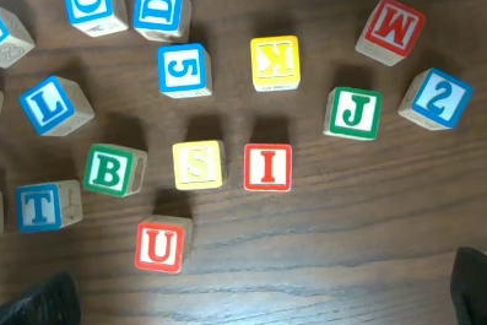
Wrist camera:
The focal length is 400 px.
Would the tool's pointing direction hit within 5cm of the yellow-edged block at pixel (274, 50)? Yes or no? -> Yes.
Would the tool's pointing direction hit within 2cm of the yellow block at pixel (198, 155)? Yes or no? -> No.
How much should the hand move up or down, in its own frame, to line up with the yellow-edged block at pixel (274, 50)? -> Move the gripper 23mm up.
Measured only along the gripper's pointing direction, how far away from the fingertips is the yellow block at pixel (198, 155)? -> 160mm from the fingertips.
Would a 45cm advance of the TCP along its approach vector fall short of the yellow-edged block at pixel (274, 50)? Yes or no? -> No.
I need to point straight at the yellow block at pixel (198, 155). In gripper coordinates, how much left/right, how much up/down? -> Go 36mm left and 39mm down.
